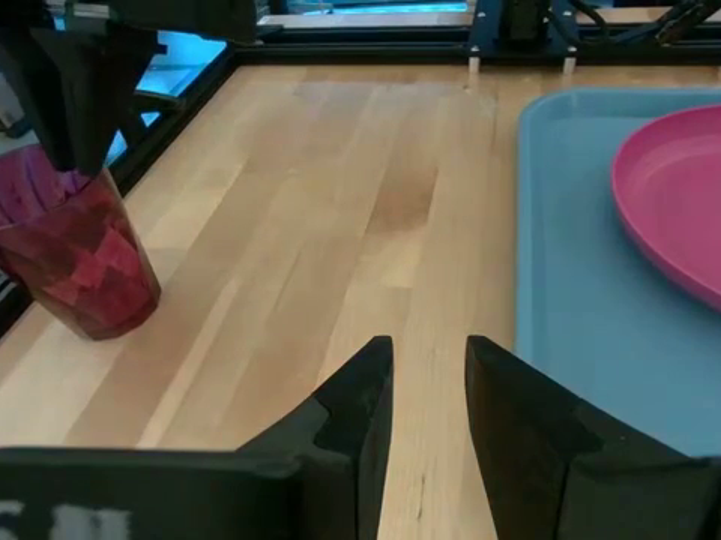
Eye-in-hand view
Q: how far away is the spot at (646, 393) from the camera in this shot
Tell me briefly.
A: Roughly 27.0 centimeters.
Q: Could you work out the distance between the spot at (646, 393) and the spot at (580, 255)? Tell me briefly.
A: ~11.3 centimeters
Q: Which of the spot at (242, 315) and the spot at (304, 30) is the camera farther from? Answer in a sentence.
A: The spot at (304, 30) is more distant.
